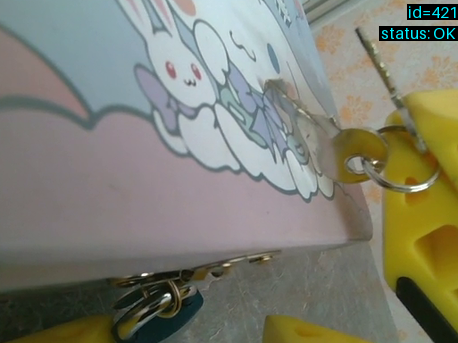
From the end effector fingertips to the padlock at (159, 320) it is 1.1 cm.
